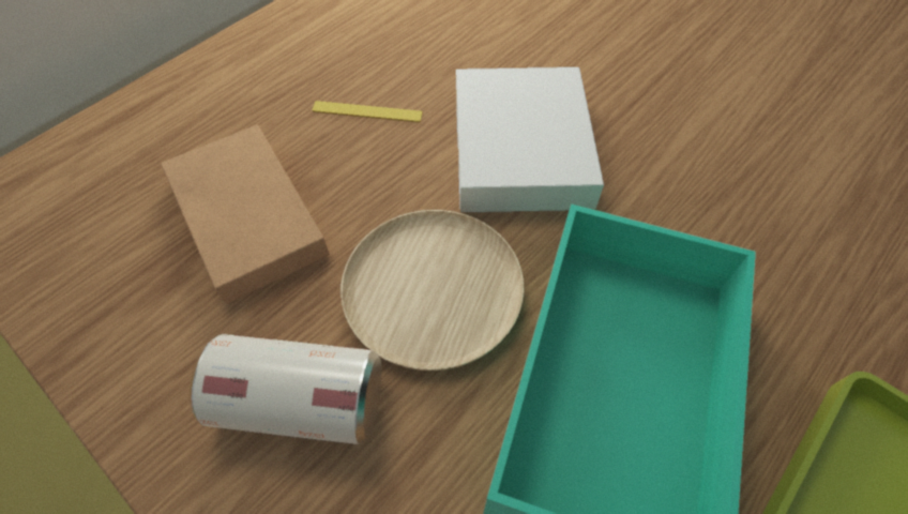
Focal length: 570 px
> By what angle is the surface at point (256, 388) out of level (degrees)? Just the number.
22
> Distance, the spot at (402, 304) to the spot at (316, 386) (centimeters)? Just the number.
12.2
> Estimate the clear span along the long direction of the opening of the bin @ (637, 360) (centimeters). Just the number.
22.8
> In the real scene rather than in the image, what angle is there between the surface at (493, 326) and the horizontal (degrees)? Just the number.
1
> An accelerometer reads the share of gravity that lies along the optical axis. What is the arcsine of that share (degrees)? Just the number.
58
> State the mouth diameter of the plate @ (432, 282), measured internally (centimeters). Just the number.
15.2
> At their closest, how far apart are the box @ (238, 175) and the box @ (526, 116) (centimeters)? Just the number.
12.7
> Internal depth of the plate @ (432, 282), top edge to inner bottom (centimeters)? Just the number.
1.1
